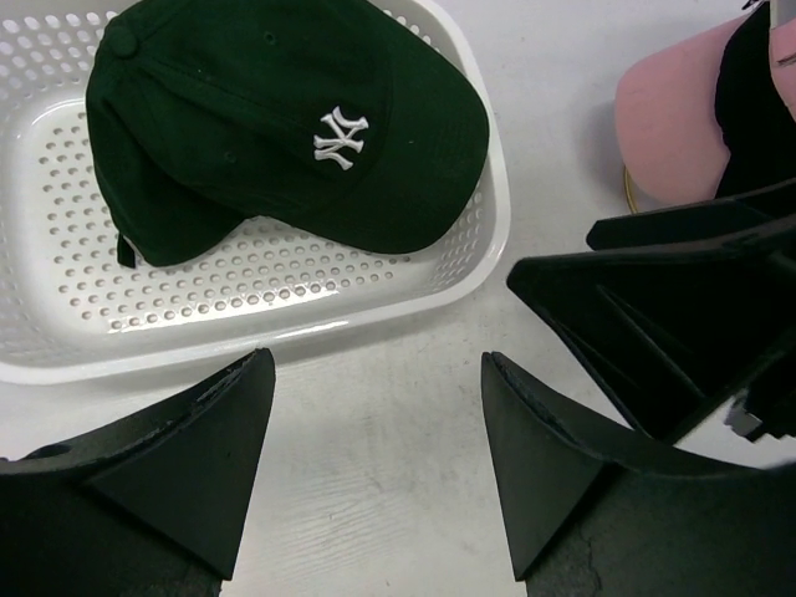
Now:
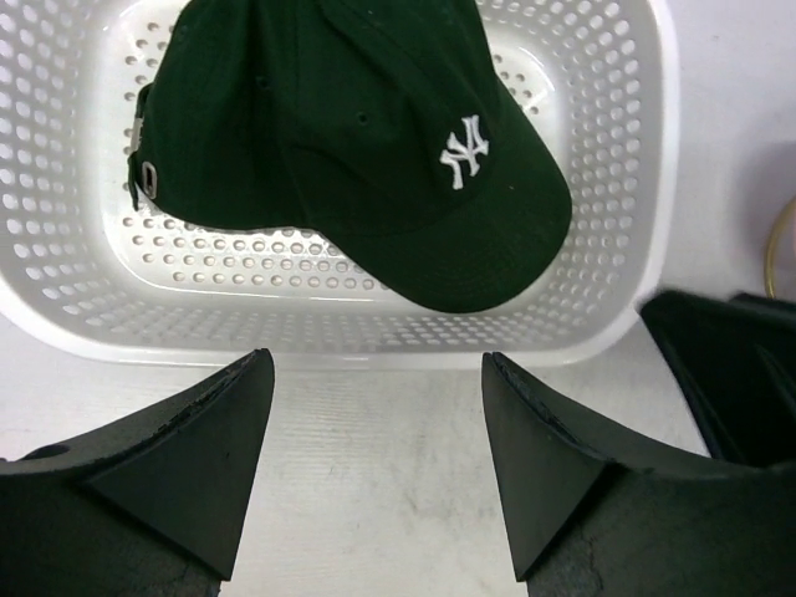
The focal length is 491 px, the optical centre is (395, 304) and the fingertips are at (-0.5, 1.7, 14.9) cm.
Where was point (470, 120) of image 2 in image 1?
[331, 114]
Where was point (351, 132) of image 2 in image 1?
[227, 170]
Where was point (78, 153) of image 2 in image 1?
[10, 240]
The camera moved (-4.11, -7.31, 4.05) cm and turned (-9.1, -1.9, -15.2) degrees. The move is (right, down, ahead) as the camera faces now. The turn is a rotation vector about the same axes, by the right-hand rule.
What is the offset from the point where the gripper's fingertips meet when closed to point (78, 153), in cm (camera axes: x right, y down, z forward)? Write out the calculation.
Same point in image 1: (10, 240)
Lens distortion: small
Without the rotation = (10, 240) rotated by (9.1, 1.9, 15.2) degrees = (58, 61)
Parallax in y = 61 − 153 = -92 px
Pixels from centre = 61 − 304 = -243 px
Depth = (focal length × move down − pixels from centre × move ahead) / parallax = (491 × (-7.31) − (-243) × 4.05) / (-92) = (-3589.21 − (-984.15)) / (-92) = -2605.06 / (-92) = 28.3 cm
Right of the camera ≈ -18.5 cm
Down from the camera ≈ -8.8 cm
Offset = (right, down, depth) − fingertips = (-18.5, -8.8, 28.3) − (-0.5, 1.7, 14.9) = (-18.0, -10.5, 13.4) cm
Between the fingers? no
